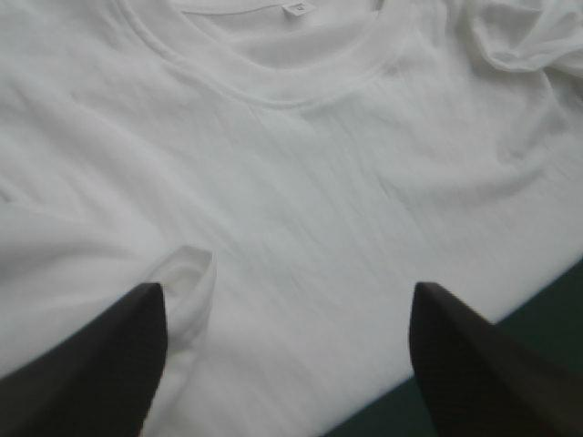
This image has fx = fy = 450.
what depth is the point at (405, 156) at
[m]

0.271 metres

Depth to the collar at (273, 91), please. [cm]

24.7 centimetres

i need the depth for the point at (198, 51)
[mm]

234 millimetres

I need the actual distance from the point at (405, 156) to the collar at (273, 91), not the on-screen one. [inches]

3.5 inches

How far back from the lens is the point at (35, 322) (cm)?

18.9 centimetres

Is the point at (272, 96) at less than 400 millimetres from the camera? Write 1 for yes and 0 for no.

1

